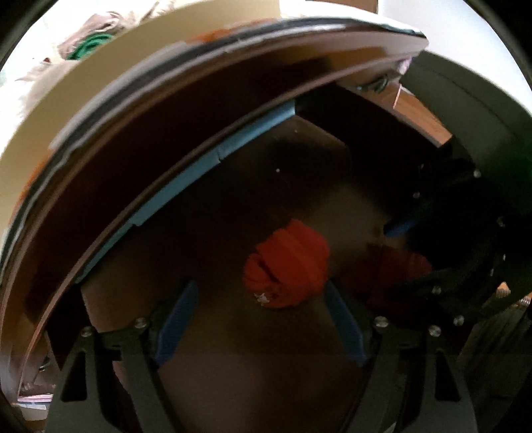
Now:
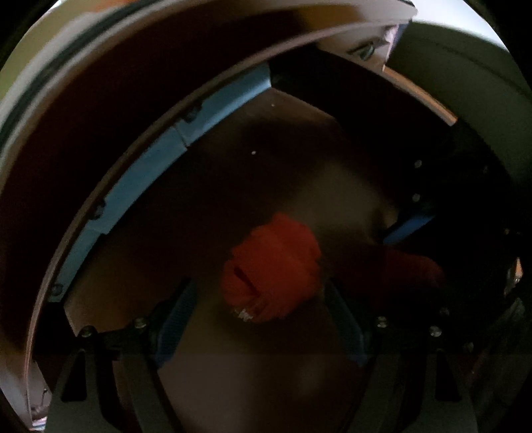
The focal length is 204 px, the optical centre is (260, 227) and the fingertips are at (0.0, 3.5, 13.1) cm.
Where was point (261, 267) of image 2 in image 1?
[282, 258]
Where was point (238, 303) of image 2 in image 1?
[258, 288]
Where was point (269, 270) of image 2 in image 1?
[288, 261]
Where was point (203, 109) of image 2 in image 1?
[238, 129]
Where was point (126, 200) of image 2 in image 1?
[163, 198]
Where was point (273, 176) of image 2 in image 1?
[292, 190]
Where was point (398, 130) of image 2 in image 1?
[398, 157]
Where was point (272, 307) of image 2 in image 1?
[287, 294]
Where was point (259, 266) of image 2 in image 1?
[280, 257]
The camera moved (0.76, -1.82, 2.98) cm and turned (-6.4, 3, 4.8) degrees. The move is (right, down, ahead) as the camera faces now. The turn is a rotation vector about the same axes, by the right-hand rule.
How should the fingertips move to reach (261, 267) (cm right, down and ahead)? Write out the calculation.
Match in image 1: (282, 258)
Lens distortion: small
Without the rotation = (282, 258) rotated by (6.4, -3, -4.8) degrees = (273, 233)
Parallax in y = 233 − 267 = -34 px
Pixels from centre = 233 − 227 = 6 px
Depth = (focal length × move down − pixels from centre × move ahead) / parallax = (204 × (-1.82) − 6 × 2.98) / (-34) = (-371.28 − 17.88) / (-34) = -389.16 / (-34) = 11.4 cm
Right of the camera = (x − centre x) × depth / focal length = (261 − 260) × 11.4 / 204 = 0.1 cm
Down from the camera = (y − centre y) × depth / focal length = (267 − 227) × 11.4 / 204 = 2.2 cm
From the fingertips = (right, down, depth) − fingertips = (0.1, 2.2, 11.4) − (0.0, 3.5, 13.1) = (0.1, -1.3, -1.7) cm
Would closing now pinch that exact spot? maybe
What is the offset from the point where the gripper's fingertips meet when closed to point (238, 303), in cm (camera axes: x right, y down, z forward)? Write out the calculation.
Match in image 1: (258, 288)
Lens distortion: small
Without the rotation = (258, 288) rotated by (6.4, -3, -4.8) degrees = (252, 264)
Parallax in y = 264 − 303 = -39 px
Pixels from centre = 264 − 227 = 37 px
Depth = (focal length × move down − pixels from centre × move ahead) / parallax = (204 × (-1.82) − 37 × 2.98) / (-39) = (-371.28 − 110.26) / (-39) = -481.54 / (-39) = 12.3 cm
Right of the camera ≈ -1.4 cm
Down from the camera ≈ 4.8 cm
From the fingertips = (right, down, depth) − fingertips = (-1.4, 4.8, 12.3) − (0.0, 3.5, 13.1) = (-1.4, 1.3, -0.8) cm
Would closing now pinch that exact spot? maybe
